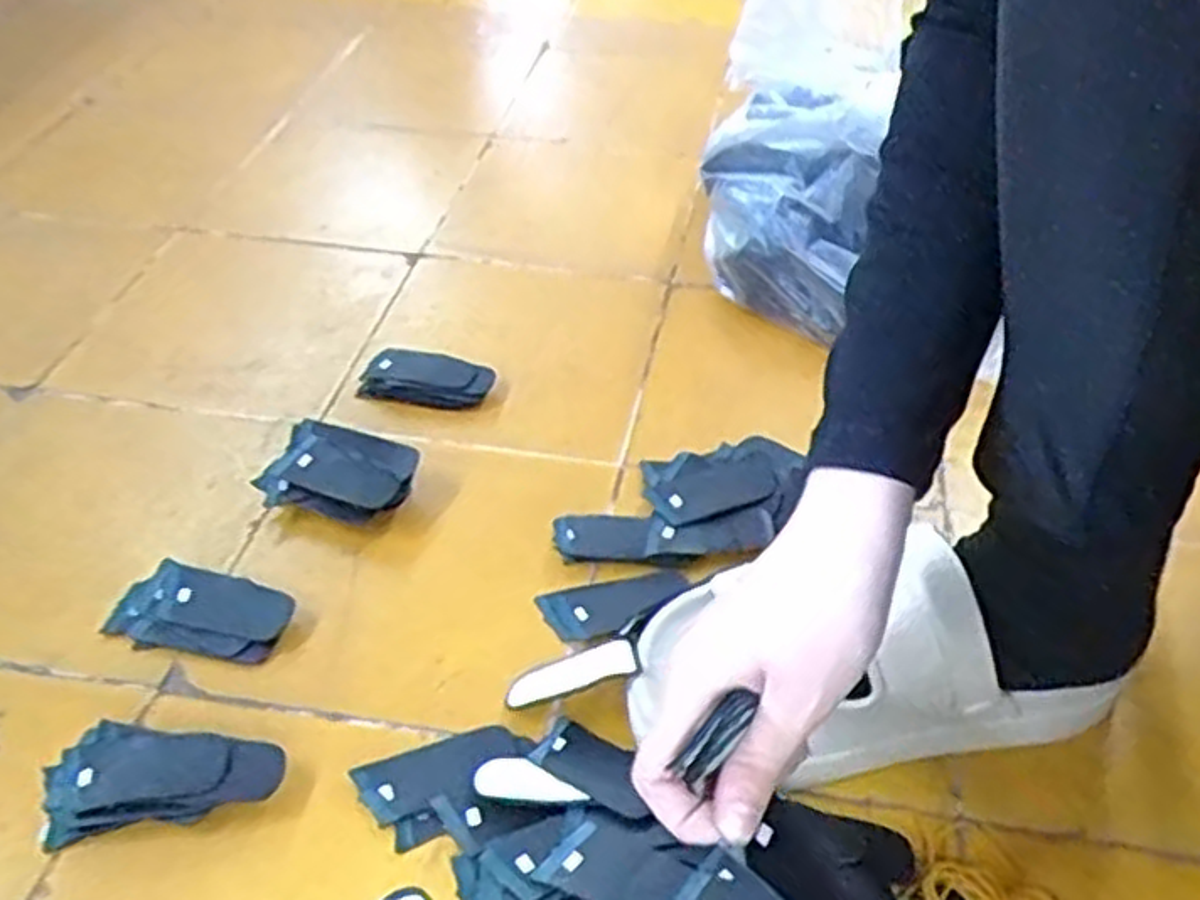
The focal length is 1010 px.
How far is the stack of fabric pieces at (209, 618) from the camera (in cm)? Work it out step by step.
Edge pixels: (124, 593), (284, 633)
True size ≈ 8.8 cm
Size in the image = √((284 - 124)² + (633 - 593)²) = 165 px
Depth = focal length · true size / size in the image = 1010 · 8.8 / 165 = 53.9 cm
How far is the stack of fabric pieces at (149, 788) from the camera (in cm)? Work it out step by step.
Edge pixels: (42, 805), (285, 752)
True size ≈ 11.6 cm
Size in the image = √((285 - 42)² + (805 - 752)²) = 249 px
Depth = focal length · true size / size in the image = 1010 · 11.6 / 249 = 47.1 cm
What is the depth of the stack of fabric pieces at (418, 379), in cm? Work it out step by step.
Edge pixels: (364, 370), (492, 389)
True size ≈ 8.7 cm
Size in the image = √((492 - 364)² + (389 - 370)²) = 129 px
Depth = focal length · true size / size in the image = 1010 · 8.7 / 129 = 68.1 cm
